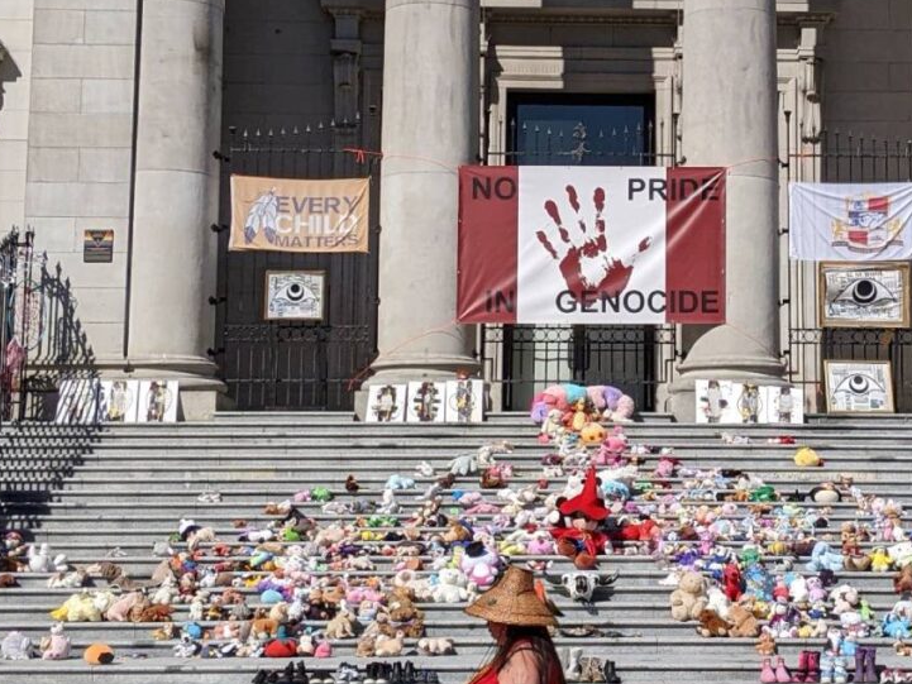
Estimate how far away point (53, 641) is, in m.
13.891
